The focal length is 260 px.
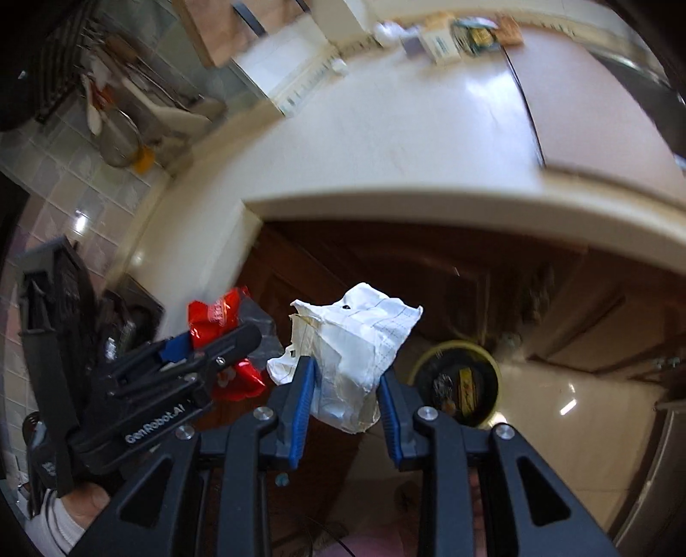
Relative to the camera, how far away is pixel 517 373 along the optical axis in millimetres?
655

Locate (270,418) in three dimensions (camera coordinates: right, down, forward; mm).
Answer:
(-23, 39, 73)

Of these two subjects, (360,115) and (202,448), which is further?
(360,115)

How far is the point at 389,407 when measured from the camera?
8.3cm

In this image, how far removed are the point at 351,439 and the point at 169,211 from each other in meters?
0.769

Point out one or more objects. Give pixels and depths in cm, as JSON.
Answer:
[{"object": "bin", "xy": [456, 383], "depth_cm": 71.9}, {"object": "dark cabinet", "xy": [450, 274], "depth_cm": 28.4}, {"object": "crumpled white paper", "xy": [355, 347], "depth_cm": 10.8}]

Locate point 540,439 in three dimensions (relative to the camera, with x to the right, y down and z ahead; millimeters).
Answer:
(599, 443, 542)

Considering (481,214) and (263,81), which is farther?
(263,81)

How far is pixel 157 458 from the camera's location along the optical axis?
4.9 cm

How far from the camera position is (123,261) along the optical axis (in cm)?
53.4

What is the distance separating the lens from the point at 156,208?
1.849ft

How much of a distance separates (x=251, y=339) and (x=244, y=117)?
405mm

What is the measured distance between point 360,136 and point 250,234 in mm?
166

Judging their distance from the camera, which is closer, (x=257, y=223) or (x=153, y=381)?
(x=153, y=381)

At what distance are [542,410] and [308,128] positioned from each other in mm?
906

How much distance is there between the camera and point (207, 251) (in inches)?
10.75

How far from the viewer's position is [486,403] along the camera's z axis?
0.597 metres

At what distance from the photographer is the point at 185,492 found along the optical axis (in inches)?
1.65
